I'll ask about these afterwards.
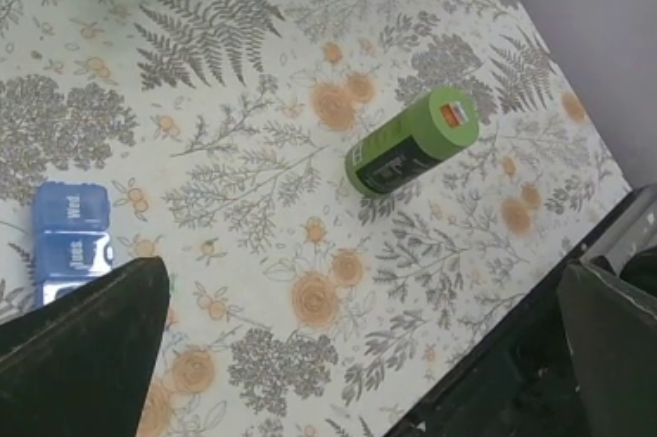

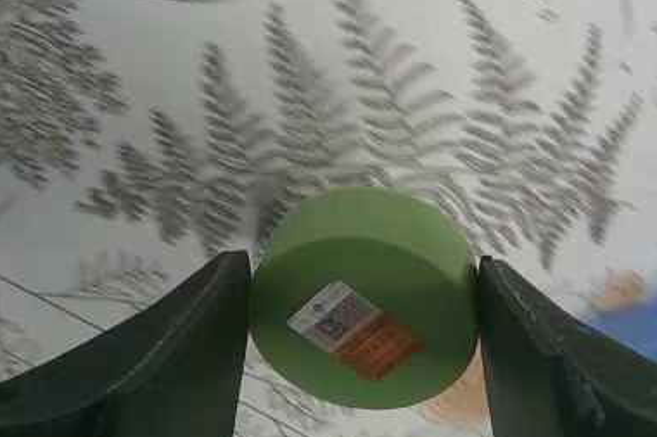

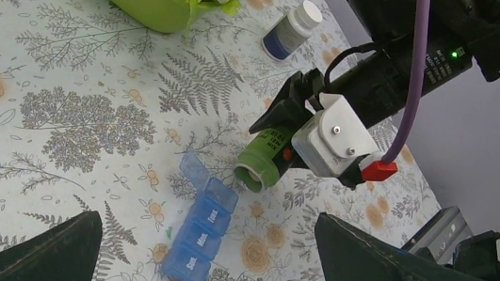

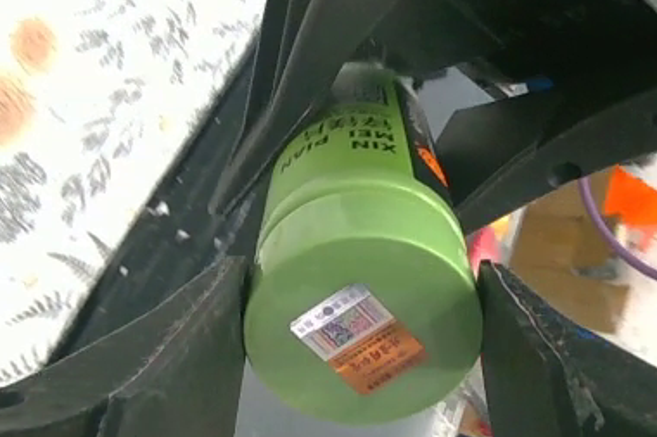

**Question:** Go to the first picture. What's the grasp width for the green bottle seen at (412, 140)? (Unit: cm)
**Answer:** 4.8

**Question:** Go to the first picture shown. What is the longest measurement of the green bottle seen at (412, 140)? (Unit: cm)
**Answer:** 11.7

